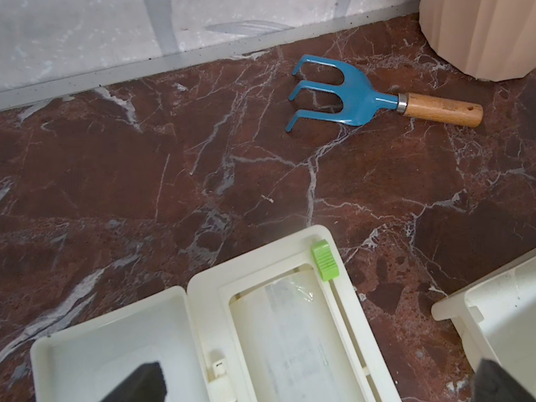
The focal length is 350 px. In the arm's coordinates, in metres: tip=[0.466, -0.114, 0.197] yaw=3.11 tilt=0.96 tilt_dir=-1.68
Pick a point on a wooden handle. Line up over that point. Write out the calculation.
Wooden handle: pixel (424, 107)
Going straight down, the gripper lands at: (293, 379)
Gap right in the picture: about 0.124 m
Gap up in the picture: about 0.222 m
Picture right, in the arm's axes = (cos(yaw), sin(yaw)) = (cos(3.11), sin(3.11)) = (-1.000, 0.032)
Picture up, in the arm's axes = (-sin(yaw), cos(yaw)) = (-0.032, -1.000)
Move = gap right * picture right + gap up * picture up = 0.124 * (-1.000, 0.032) + 0.222 * (-0.032, -1.000) = (-0.131, -0.218) m
Goal = tip + move = (0.466, -0.114) + (-0.131, -0.218) = (0.335, -0.332) m
Length of the move = sqrt((-0.131)^2 + (-0.218)^2) = 0.254 m
Lined up already (within 0.02 m)? 0.254 >= 0.02, so no
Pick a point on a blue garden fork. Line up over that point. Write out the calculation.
Blue garden fork: pixel (361, 100)
Going straight down, the gripper lands at: (293, 379)
Gap right in the picture: about 0.062 m
Gap up in the picture: about 0.225 m
Picture right, in the arm's axes = (cos(yaw), sin(yaw)) = (cos(3.11), sin(3.11)) = (-1.000, 0.032)
Picture up, in the arm's axes = (-sin(yaw), cos(yaw)) = (-0.032, -1.000)
Move = gap right * picture right + gap up * picture up = 0.062 * (-1.000, 0.032) + 0.225 * (-0.032, -1.000) = (-0.069, -0.223) m
Goal = tip + move = (0.466, -0.114) + (-0.069, -0.223) = (0.397, -0.337) m
Length of the move = sqrt((-0.069)^2 + (-0.223)^2) = 0.233 m
Lined up already (within 0.02 m)? 0.233 >= 0.02, so no
